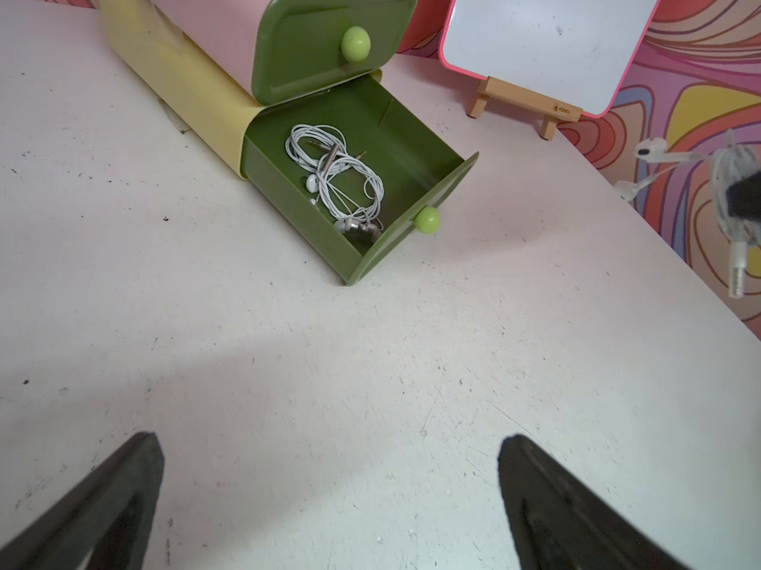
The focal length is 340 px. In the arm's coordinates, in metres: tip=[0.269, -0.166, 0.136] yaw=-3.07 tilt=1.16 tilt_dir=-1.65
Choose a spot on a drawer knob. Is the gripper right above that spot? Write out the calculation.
Drawer knob: at (354, 45)
Spot straight below the gripper: (267, 499)
Error right in the image ≈ 0.014 m
Error up in the image ≈ 0.266 m
Image right, in the arm's axes = (cos(yaw), sin(yaw)) = (cos(-3.07), sin(-3.07)) = (-0.997, -0.072)
Image up, in the arm's axes = (-sin(yaw), cos(yaw)) = (0.072, -0.997)
Move = error right × image right + error up × image up = 0.014 × (-0.997, -0.072) + 0.266 × (0.072, -0.997) = (0.005, -0.266) m
New position = tip + move = (0.269, -0.166) + (0.005, -0.266) = (0.274, -0.432) m
Length of the move = √(0.005² + (-0.266)²) = 0.266 m
Lined up (within 0.02 m)? 0.266 ≥ 0.02, so no
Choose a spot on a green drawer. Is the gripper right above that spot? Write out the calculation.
Green drawer: at (418, 166)
Spot straight below the gripper: (267, 499)
Error right in the image ≈ 0.137 m
Error up in the image ≈ 0.310 m
Image right, in the arm's axes = (cos(yaw), sin(yaw)) = (cos(-3.07), sin(-3.07)) = (-0.997, -0.072)
Image up, in the arm's axes = (-sin(yaw), cos(yaw)) = (0.072, -0.997)
Move = error right × image right + error up × image up = 0.137 × (-0.997, -0.072) + 0.310 × (0.072, -0.997) = (-0.114, -0.319) m
New position = tip + move = (0.269, -0.166) + (-0.114, -0.319) = (0.155, -0.485) m
Length of the move = √((-0.114)² + (-0.319)²) = 0.339 m
Lined up (within 0.02 m)? 0.339 ≥ 0.02, so no
